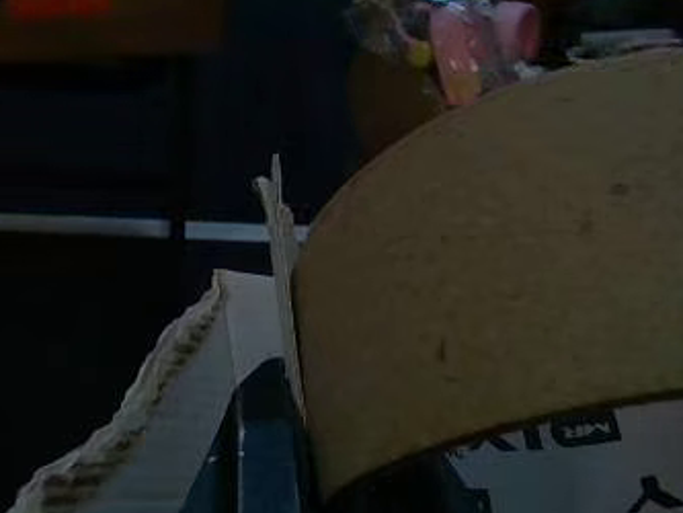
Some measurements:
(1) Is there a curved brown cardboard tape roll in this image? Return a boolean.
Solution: True
